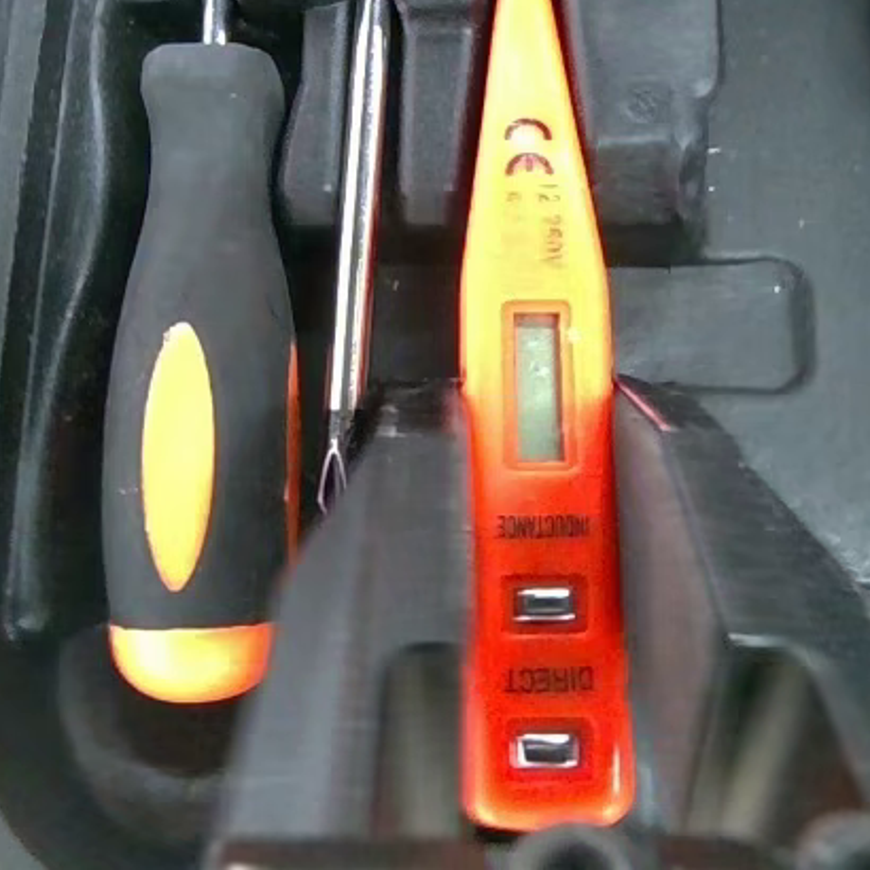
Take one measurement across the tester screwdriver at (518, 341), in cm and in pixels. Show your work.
Physical span ≈ 1.6 cm
Edge pixels: (461, 341), (609, 341)
Span in the image = 609 - 461 = 148 px
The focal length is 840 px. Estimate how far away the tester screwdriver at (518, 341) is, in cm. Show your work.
Depth = focal length * physical span / span in the image = 840 * 1.6 / 148 = 9.1 cm
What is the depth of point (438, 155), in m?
0.105
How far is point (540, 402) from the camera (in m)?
0.089
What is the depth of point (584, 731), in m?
0.085
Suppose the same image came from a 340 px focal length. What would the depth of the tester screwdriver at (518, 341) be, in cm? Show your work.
Depth = focal length * physical span / span in the image = 340 * 1.6 / 148 = 3.7 cm
